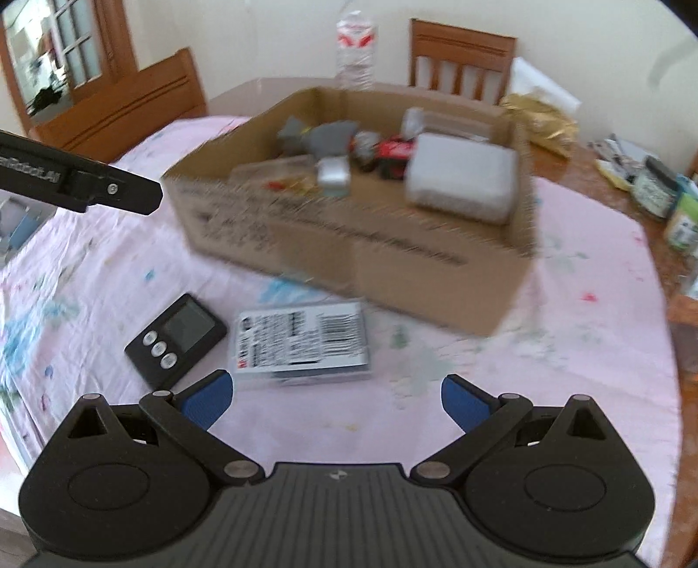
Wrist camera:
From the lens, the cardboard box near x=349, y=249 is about 18 cm away.
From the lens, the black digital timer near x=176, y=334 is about 20 cm away.
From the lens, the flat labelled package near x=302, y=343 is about 19 cm away.
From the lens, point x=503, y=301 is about 16 cm away.
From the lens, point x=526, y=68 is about 33 cm away.
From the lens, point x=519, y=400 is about 8 cm away.
